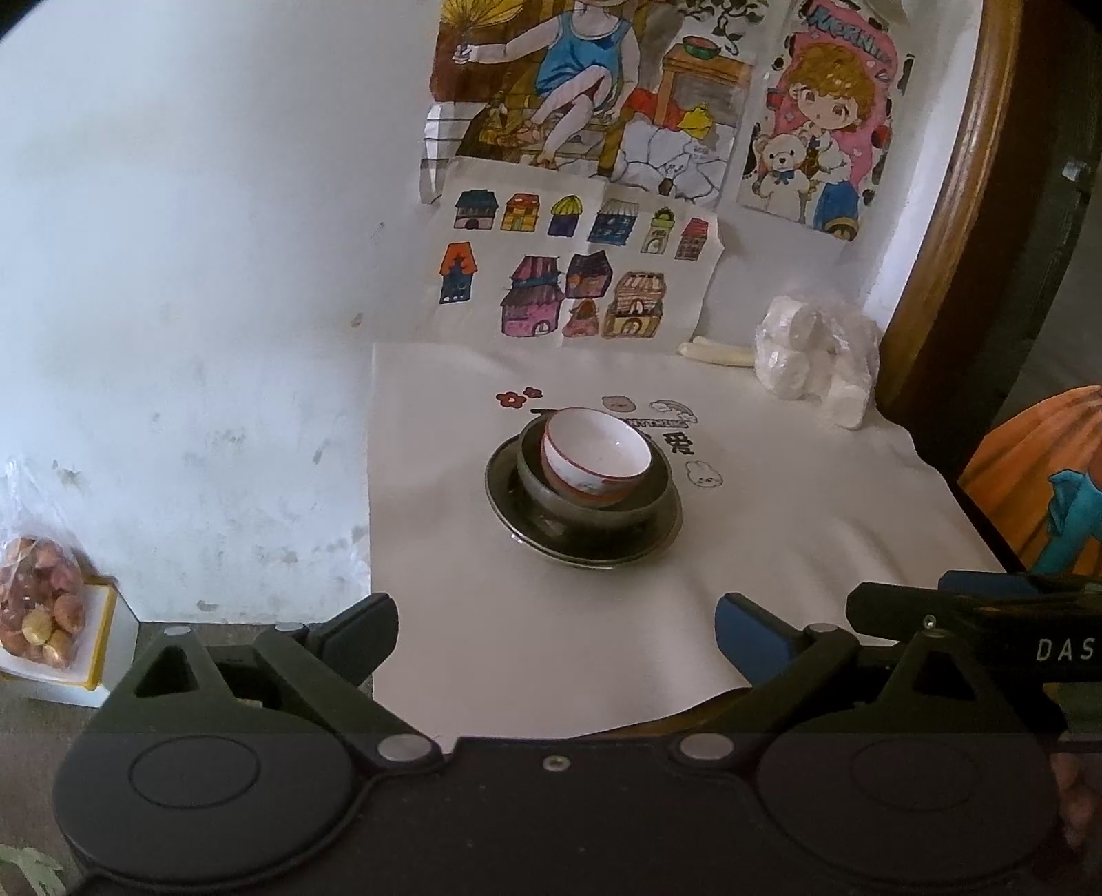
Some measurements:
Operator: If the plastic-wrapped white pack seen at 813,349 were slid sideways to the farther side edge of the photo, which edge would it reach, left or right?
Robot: left
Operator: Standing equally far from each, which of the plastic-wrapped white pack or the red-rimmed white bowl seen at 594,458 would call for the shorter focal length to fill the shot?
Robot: the plastic-wrapped white pack
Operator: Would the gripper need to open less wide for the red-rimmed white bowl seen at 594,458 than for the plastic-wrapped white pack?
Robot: yes
